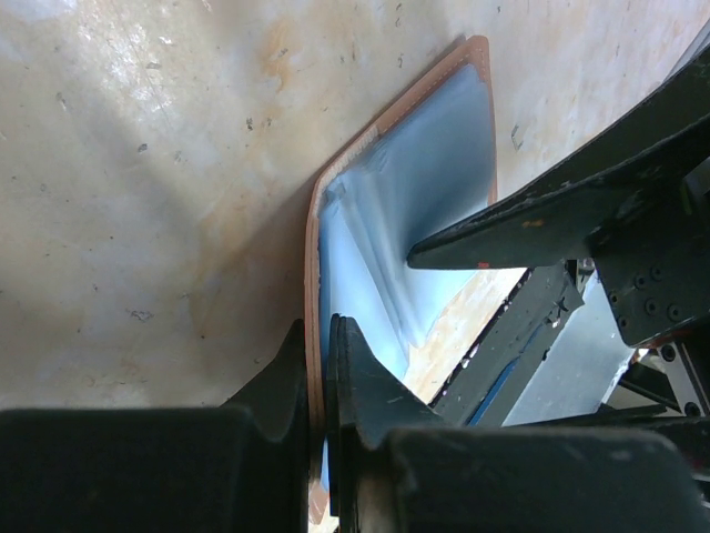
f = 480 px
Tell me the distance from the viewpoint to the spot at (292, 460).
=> 0.079 metres
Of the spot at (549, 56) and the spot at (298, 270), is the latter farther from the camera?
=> No
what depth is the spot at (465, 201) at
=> 0.202 metres
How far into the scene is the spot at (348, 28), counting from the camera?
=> 0.132 metres
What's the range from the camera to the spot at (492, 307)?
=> 0.290 metres
